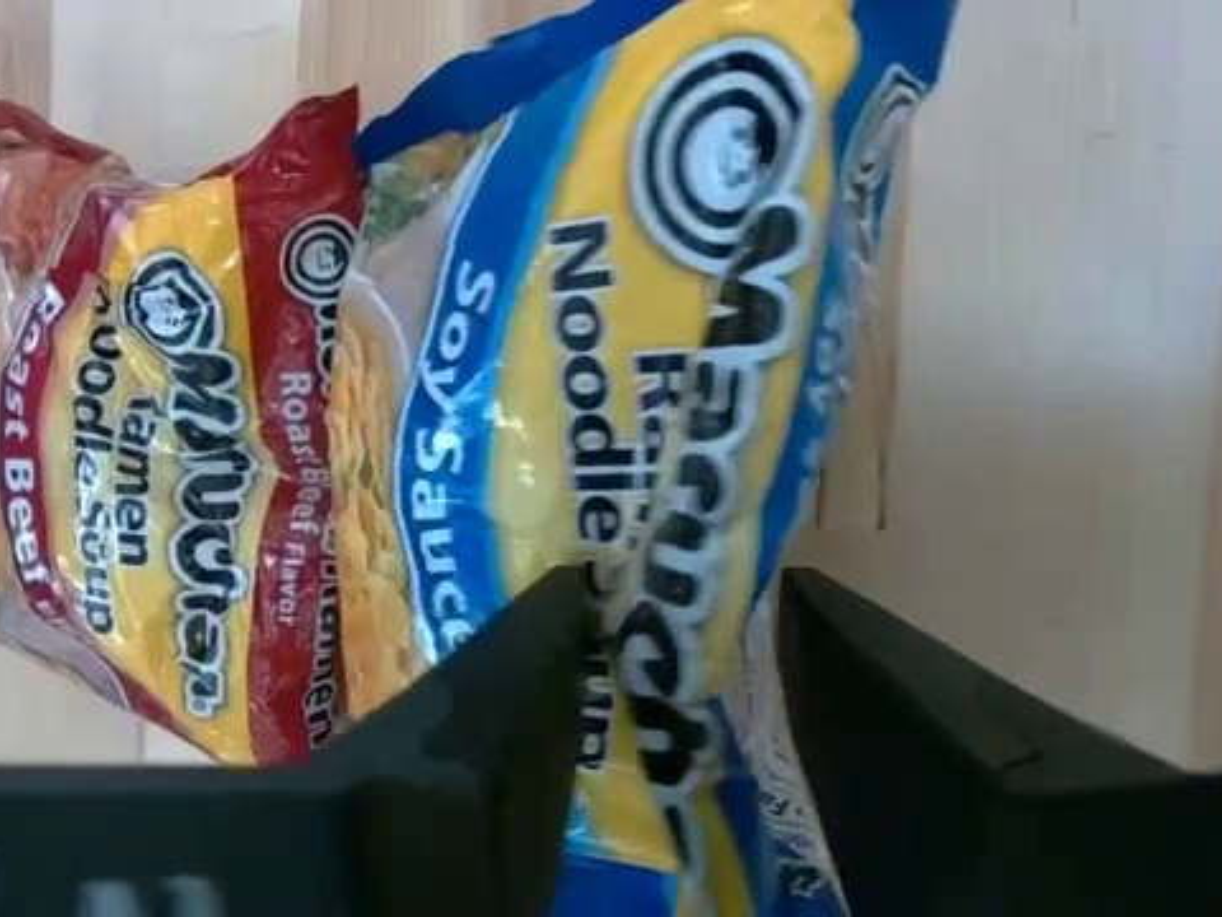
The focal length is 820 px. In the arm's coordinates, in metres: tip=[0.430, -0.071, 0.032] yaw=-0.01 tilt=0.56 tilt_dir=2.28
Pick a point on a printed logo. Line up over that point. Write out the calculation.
Printed logo: at (724, 131)
Where the gripper would land: (683, 601)
Offset right in the image ≈ 0.011 m
Offset up in the image ≈ 0.052 m
Image right, in the arm's axes = (cos(yaw), sin(yaw)) = (cos(-0.01), sin(-0.01)) = (1.000, -0.010)
Image up, in the arm's axes = (-sin(yaw), cos(yaw)) = (0.010, 1.000)
Move = offset right × image right + offset up × image up = 0.011 × (1.000, -0.010) + 0.052 × (0.010, 1.000) = (0.012, 0.052) m
Target = tip + move = (0.430, -0.071) + (0.012, 0.052) = (0.442, -0.019) m
Distance to move = √(0.012² + 0.052²) = 0.053 m
Lined up before the move (within 0.02 m)? 0.053 ≥ 0.02, so no
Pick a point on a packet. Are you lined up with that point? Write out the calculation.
Packet: at (151, 291)
Where the gripper would land: (683, 601)
Offset right in the image ≈ -0.092 m
Offset up in the image ≈ 0.049 m
Image right, in the arm's axes = (cos(yaw), sin(yaw)) = (cos(-0.01), sin(-0.01)) = (1.000, -0.010)
Image up, in the arm's axes = (-sin(yaw), cos(yaw)) = (0.010, 1.000)
Move = offset right × image right + offset up × image up = -0.092 × (1.000, -0.010) + 0.049 × (0.010, 1.000) = (-0.092, 0.050) m
Target = tip + move = (0.430, -0.071) + (-0.092, 0.050) = (0.338, -0.021) m
Distance to move = √((-0.092)² + 0.050²) = 0.105 m
Lined up (within 0.02 m)? 0.105 ≥ 0.02, so no
